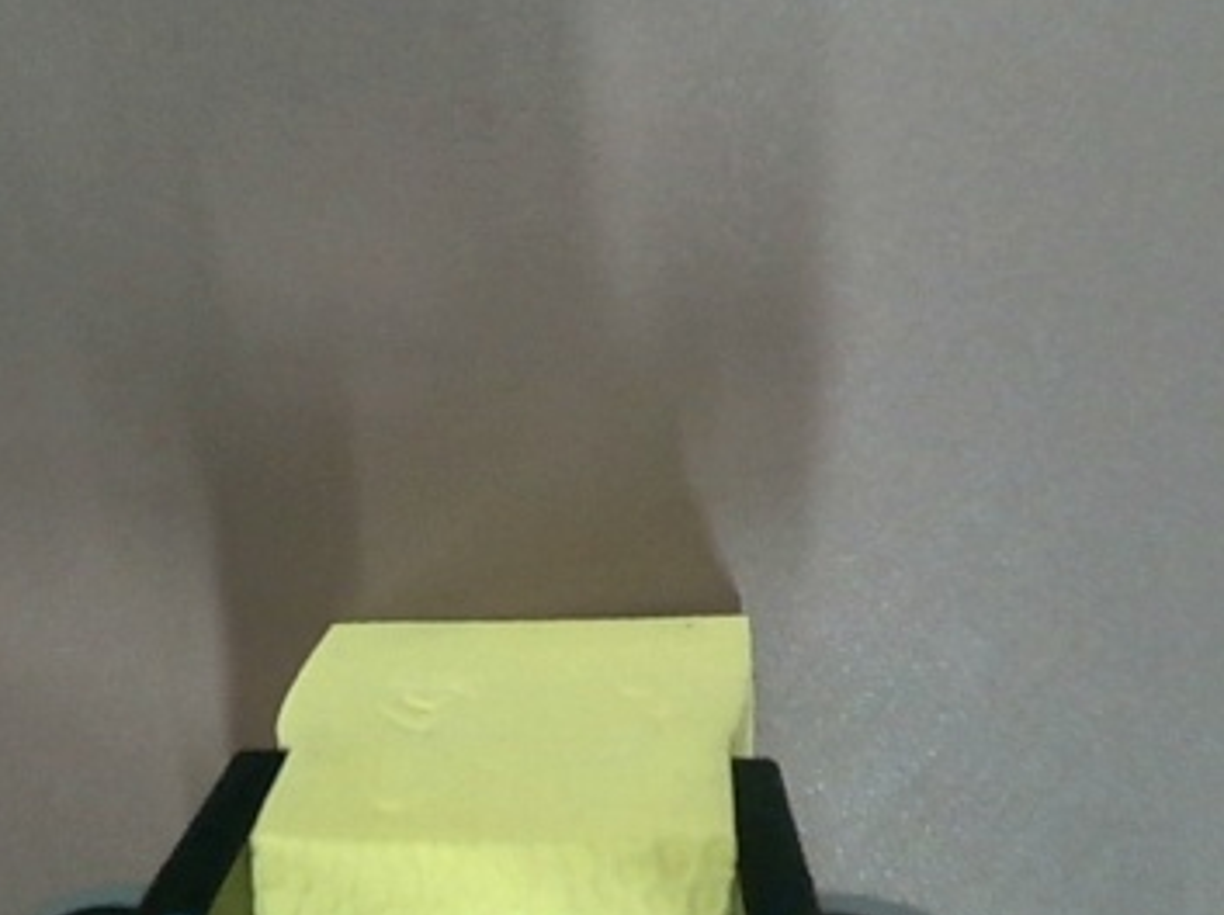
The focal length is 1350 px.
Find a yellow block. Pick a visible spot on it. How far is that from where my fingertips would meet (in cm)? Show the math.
Where the fingertips would meet: pixel (502, 876), depth ≈ 16.4 cm
Yellow block: pixel (494, 840), depth ≈ 12.8 cm
Forward = object depth − fingertip depth = 12.8 − 16.4 = -3.6 cm
Right of the fingertips ≈ 0.2 cm
Down from the fingertips ≈ -1.7 cm
Distance = √(forward² + right² + down²) = √((-3.6)² + 0.2² + (-1.7)²) = 4.0 cm
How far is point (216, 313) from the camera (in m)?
0.185
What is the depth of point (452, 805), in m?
0.135
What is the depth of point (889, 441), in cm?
18.6
